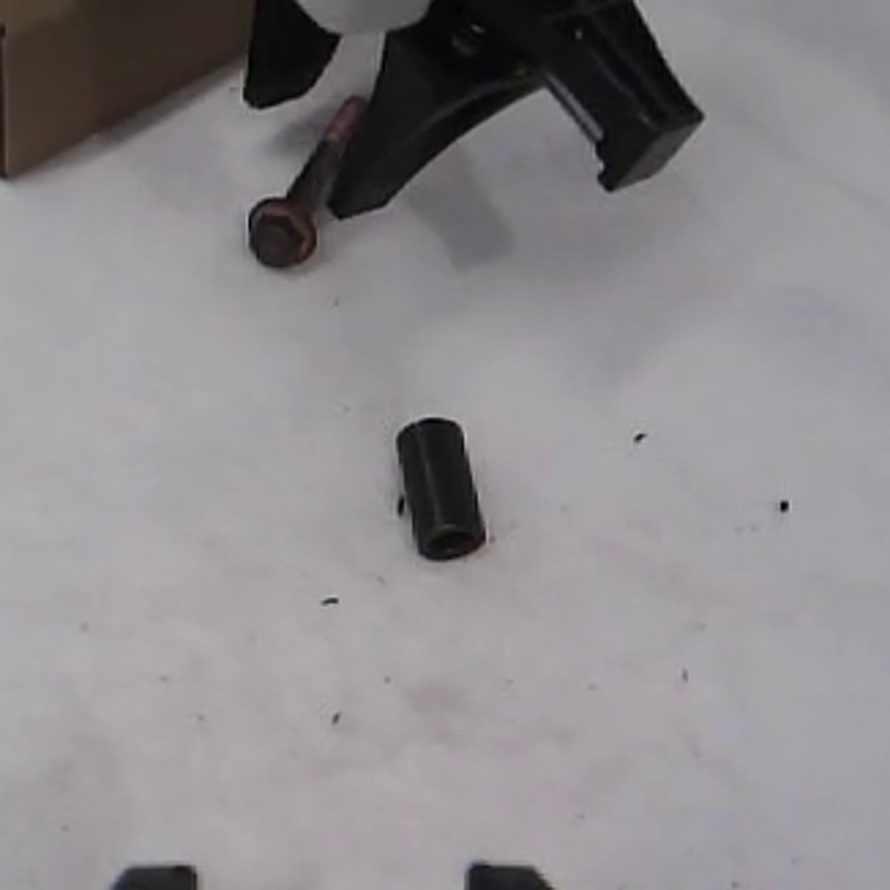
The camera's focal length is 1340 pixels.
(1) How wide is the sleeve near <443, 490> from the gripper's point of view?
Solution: Around 1.9 cm across.
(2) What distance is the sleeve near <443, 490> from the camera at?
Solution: Looks like 33.9 cm.
